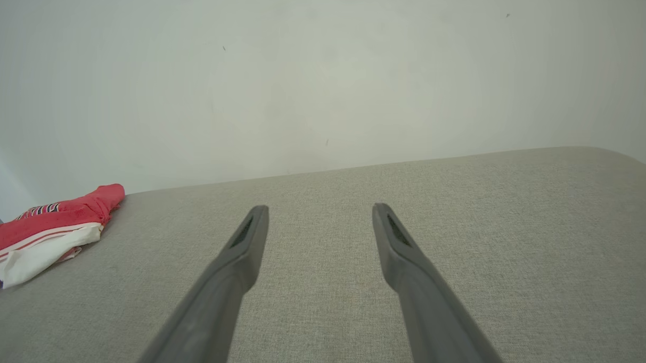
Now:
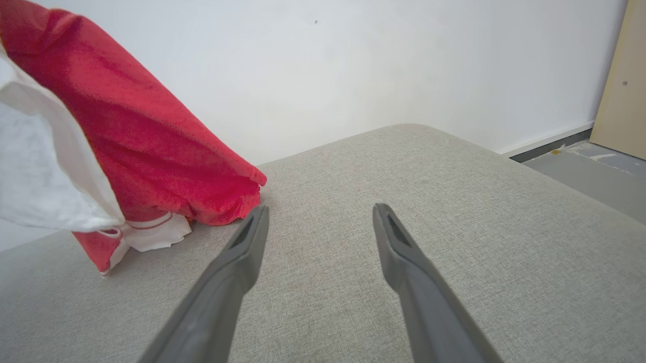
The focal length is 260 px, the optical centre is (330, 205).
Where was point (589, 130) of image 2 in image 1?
out of view
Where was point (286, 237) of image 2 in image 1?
[477, 256]
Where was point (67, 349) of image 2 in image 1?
[264, 301]
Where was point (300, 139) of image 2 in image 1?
[450, 140]
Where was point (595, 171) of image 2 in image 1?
out of view
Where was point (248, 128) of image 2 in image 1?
[400, 120]
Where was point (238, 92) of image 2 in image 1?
[402, 84]
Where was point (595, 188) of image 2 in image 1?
out of view
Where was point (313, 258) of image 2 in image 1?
[518, 292]
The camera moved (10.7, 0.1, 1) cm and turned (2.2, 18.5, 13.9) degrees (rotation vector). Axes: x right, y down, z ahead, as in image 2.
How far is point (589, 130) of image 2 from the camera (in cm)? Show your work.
Same point in image 1: out of view, so can't triangulate
Depth by eye ≈ 82.4 cm
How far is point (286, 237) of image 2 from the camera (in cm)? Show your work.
Same point in image 1: (477, 256)
Lens distortion: small
Without the rotation = (477, 256) rotated by (-2.2, -18.5, -13.9) degrees = (389, 236)
Parallax in x = 389 - 286 = 103 px
Pixels from centre = 389 - 330 = 59 px
Depth = (focal length · move right - pixels from centre · move ahead) / parallax = (260 · 10.7 - 59 · 1) / 103 = (2782 - 59) / 103 = 2723 / 103 = 26.4 cm
